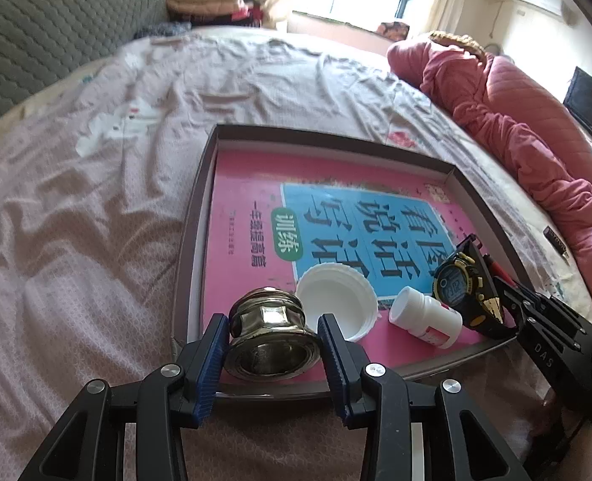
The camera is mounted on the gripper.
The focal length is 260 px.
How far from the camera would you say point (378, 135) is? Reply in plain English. Somewhere near 14.4 in.
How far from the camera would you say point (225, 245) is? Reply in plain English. Somewhere near 6.7 in.
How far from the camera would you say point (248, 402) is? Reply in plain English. Somewhere near 4.3 in.
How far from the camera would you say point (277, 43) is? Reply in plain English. Somewhere near 27.8 in.
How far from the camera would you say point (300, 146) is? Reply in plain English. Somewhere near 10.1 in.
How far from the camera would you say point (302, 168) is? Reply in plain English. Somewhere near 9.8 in.
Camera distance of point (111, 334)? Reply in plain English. Roughly 4.5 in from the viewpoint.
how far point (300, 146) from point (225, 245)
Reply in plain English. Approximately 5.6 in.
